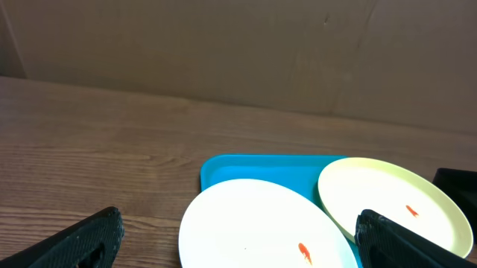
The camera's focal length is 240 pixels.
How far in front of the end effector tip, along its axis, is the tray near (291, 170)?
26.4 centimeters

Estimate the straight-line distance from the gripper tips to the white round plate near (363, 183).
34.5 centimeters

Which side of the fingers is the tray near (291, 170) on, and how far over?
Right 8.7 centimeters

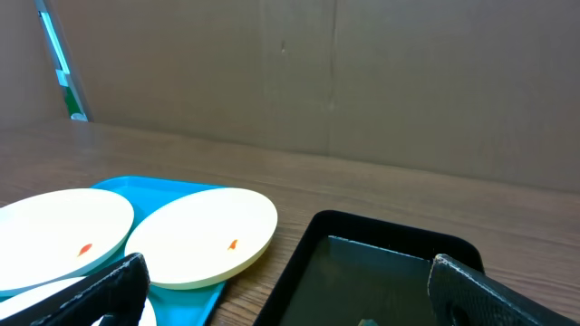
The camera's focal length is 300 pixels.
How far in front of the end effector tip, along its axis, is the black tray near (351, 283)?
16.2 centimeters

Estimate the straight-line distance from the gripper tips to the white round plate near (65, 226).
43.1 centimeters

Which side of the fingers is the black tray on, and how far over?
Right 6.8 centimeters

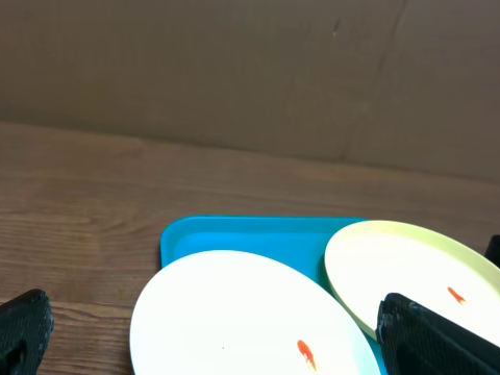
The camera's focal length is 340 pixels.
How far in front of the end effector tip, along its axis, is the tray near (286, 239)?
26.4 centimeters

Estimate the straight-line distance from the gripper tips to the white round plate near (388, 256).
34.5 centimeters

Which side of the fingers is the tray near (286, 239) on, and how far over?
Right 8.7 centimeters

